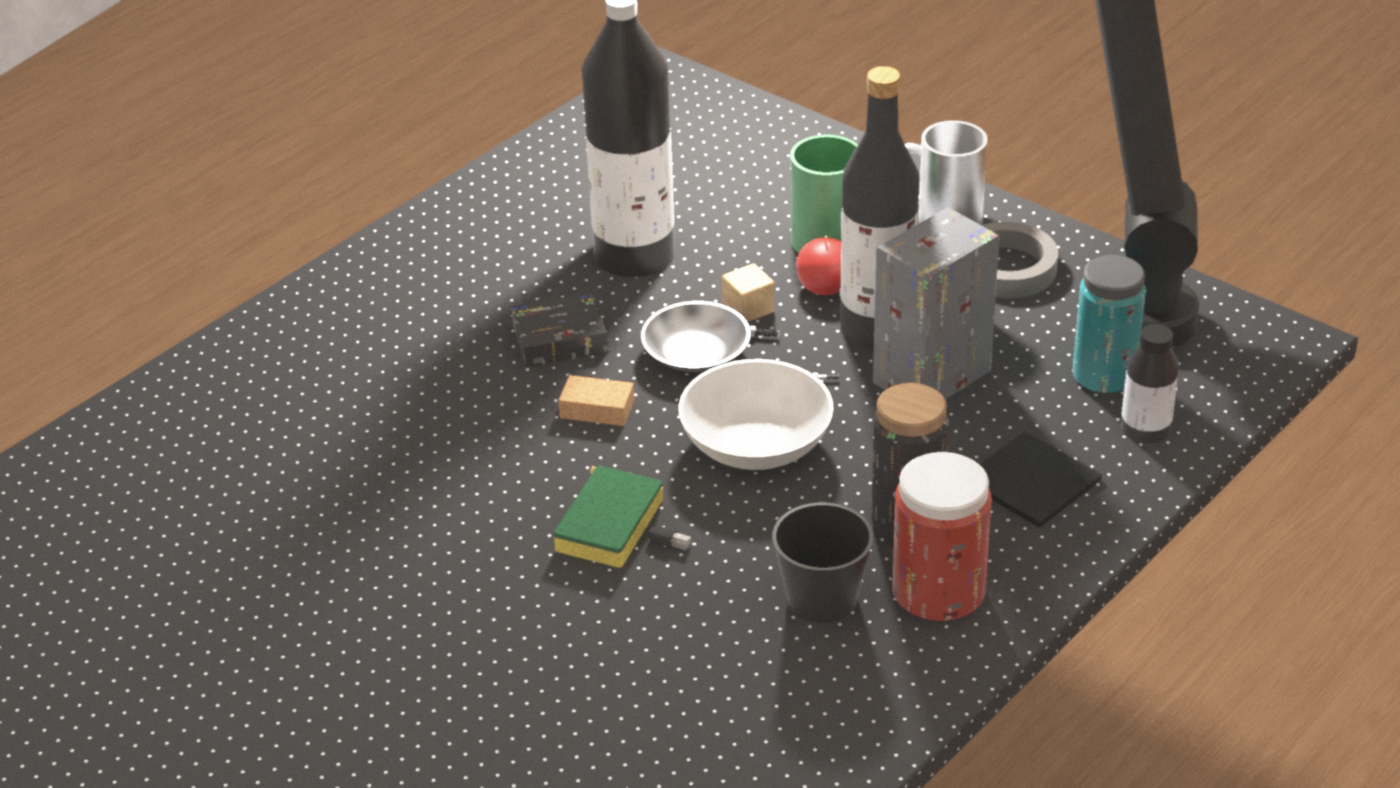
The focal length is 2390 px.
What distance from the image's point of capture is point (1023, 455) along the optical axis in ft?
7.529

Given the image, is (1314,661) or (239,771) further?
(1314,661)

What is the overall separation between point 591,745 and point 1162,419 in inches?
26.02

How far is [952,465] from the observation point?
209.0 cm

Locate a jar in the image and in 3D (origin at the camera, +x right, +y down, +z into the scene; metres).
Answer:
(1108,322), at (0.395, -0.069, 2.316)

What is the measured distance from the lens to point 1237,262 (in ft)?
12.703

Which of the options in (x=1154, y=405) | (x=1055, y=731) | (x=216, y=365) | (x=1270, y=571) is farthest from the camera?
(x=1270, y=571)

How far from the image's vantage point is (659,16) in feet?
14.888

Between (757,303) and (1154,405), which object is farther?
(757,303)

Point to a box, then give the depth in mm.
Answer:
(596, 400), 2352 mm

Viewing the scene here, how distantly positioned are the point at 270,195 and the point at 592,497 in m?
2.012

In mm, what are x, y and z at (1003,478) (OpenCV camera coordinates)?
(288, 80, 2270)

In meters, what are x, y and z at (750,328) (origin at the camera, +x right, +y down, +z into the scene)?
(0.052, -0.067, 2.455)

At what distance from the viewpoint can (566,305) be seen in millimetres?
2471

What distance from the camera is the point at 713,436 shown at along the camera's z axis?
7.649ft

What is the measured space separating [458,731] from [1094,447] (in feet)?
2.258

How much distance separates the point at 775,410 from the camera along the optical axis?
2.357 metres

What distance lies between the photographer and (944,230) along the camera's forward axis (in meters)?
2.314

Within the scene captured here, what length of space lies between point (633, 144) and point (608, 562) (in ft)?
1.577
